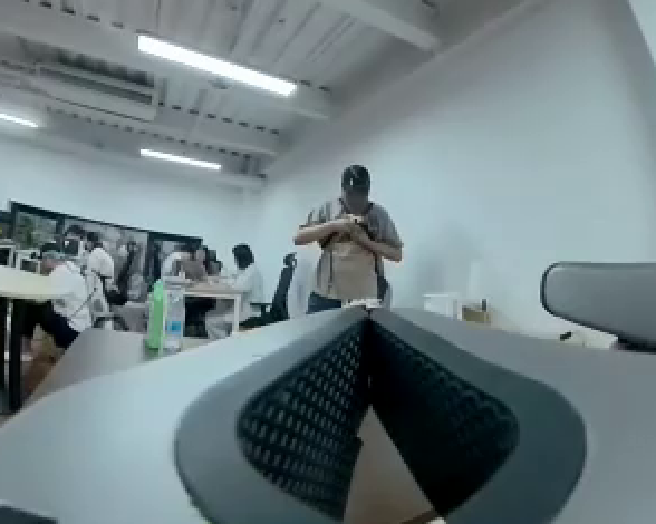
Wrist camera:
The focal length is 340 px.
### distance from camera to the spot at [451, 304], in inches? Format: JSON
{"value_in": 63}

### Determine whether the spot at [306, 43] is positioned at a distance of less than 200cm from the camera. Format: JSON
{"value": false}

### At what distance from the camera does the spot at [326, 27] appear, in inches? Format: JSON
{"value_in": 96}

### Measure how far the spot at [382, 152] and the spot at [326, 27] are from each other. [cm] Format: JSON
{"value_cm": 126}

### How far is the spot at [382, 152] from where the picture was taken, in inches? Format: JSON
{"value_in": 114}

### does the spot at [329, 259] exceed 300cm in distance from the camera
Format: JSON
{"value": false}

